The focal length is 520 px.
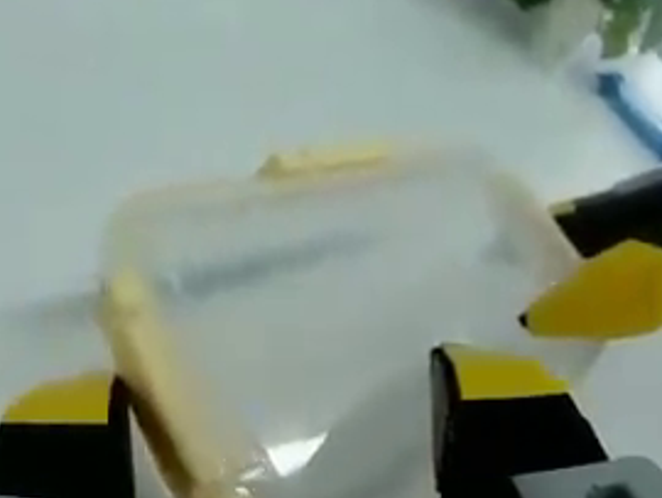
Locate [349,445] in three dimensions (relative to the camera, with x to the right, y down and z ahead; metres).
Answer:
(0.008, 0.075, 0.189)

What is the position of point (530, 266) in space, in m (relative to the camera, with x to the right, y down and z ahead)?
(0.089, 0.011, 0.223)

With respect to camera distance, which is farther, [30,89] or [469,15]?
[469,15]

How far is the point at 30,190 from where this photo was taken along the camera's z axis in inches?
7.17

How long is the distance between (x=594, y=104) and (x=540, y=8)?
0.506 ft

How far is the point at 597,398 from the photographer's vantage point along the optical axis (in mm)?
278

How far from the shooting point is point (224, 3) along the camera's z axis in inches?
12.95

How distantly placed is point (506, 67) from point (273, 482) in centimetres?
50.0

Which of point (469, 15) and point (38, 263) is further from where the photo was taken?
point (469, 15)

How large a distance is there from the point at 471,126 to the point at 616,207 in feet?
0.644

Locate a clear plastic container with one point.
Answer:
[315,298]

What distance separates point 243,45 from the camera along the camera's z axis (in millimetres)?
309

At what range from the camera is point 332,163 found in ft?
0.627

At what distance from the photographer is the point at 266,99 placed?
0.287 meters

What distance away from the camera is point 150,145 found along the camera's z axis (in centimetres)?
22.6

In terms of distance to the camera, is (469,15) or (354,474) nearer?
(354,474)

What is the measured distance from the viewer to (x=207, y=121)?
0.830ft

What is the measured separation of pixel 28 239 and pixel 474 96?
377mm
